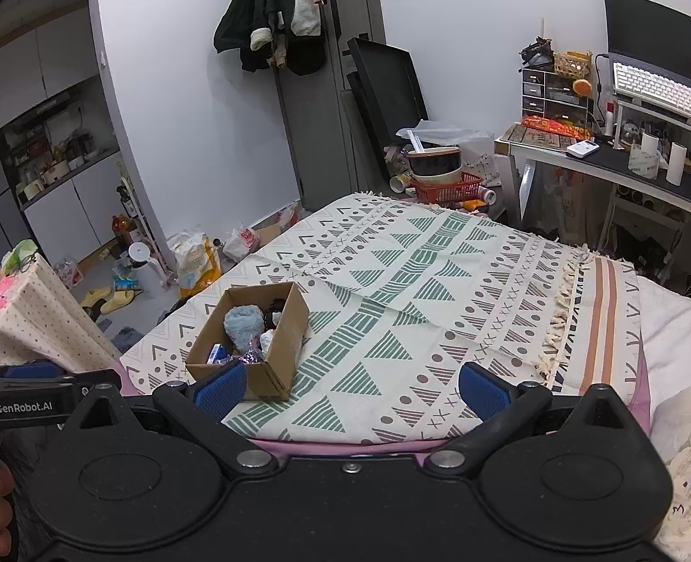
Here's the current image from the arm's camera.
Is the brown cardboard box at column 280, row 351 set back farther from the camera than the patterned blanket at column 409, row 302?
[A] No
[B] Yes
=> [A]
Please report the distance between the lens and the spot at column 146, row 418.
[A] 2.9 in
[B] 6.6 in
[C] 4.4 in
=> [A]
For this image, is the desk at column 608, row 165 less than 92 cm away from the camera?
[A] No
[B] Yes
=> [B]
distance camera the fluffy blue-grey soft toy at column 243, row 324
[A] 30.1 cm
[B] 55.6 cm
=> [B]
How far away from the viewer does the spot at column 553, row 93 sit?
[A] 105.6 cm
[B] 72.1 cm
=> [B]
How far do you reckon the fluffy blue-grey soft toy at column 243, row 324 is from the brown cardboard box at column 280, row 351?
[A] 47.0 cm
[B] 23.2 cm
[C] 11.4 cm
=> [C]
